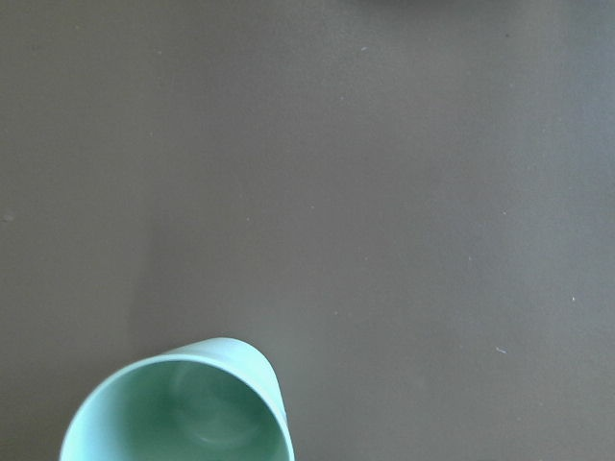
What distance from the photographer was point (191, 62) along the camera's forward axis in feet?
0.784

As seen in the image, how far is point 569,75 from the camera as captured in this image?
239mm

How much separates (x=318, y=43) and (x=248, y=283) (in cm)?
13.4

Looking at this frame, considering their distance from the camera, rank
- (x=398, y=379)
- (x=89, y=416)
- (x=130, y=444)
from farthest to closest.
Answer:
(x=398, y=379)
(x=130, y=444)
(x=89, y=416)

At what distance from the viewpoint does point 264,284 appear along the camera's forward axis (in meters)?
0.232

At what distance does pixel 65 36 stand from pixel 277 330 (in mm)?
195

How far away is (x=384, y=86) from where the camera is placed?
0.783 ft

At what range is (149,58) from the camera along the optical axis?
23.9 centimetres

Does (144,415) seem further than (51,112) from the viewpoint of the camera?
No

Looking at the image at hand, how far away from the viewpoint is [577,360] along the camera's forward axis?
0.230 meters

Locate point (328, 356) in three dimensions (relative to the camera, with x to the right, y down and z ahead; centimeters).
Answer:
(1.0, 6.6, 23.0)

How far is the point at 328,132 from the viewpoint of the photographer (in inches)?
9.33

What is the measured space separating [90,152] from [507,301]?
0.765ft

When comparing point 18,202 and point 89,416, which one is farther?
point 18,202

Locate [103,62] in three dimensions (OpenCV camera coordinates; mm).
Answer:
(-110, -89, 239)

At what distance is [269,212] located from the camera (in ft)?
0.769

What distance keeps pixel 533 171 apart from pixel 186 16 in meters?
0.204

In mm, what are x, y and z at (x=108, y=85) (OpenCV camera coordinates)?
(-107, -77, 238)

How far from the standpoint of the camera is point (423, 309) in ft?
0.760

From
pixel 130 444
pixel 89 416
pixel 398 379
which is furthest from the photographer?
pixel 398 379

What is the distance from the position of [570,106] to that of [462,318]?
0.128 m

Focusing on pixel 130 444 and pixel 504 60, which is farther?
pixel 504 60

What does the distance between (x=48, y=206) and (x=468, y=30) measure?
24.3 centimetres
